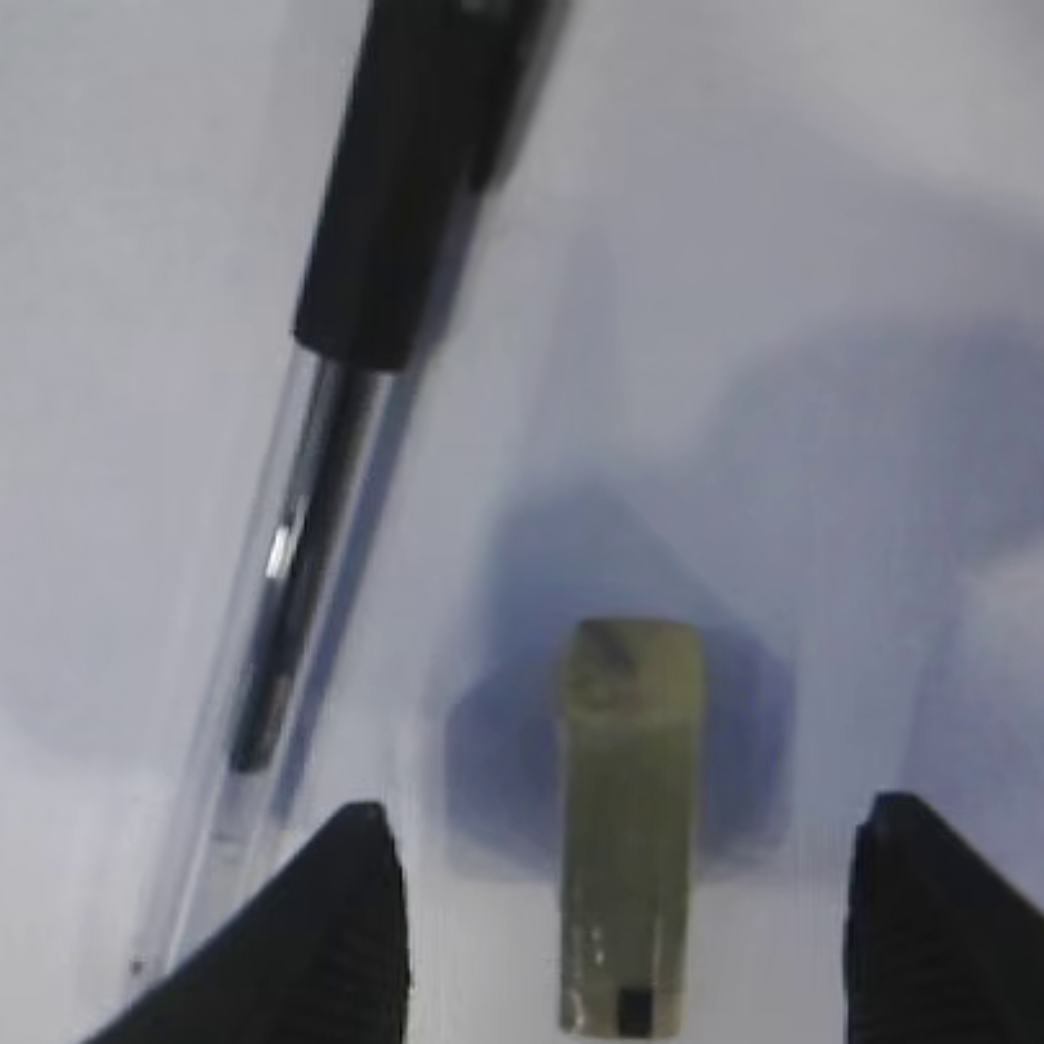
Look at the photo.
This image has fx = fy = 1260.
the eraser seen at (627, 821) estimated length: 38 mm.
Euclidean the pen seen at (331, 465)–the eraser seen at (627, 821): 42 mm.
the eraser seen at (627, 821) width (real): 11 mm.
